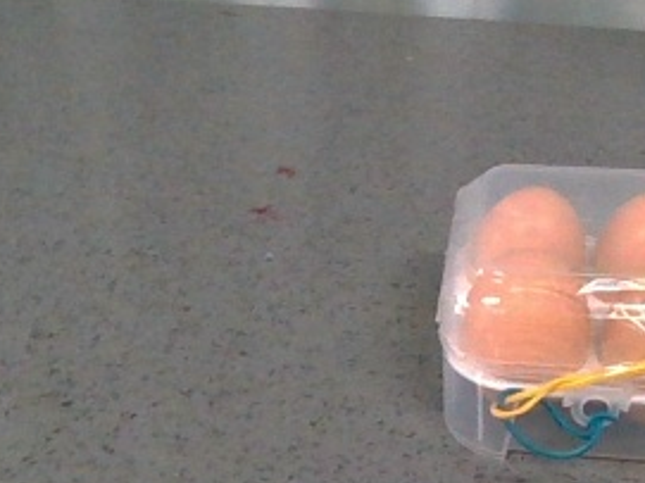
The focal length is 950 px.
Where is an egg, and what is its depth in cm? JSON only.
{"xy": [534, 220], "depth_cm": 33.5}
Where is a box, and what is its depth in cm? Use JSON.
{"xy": [596, 303], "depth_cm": 29.7}
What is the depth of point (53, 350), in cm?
35.2
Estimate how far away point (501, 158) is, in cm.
51.5
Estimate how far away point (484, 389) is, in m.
0.30
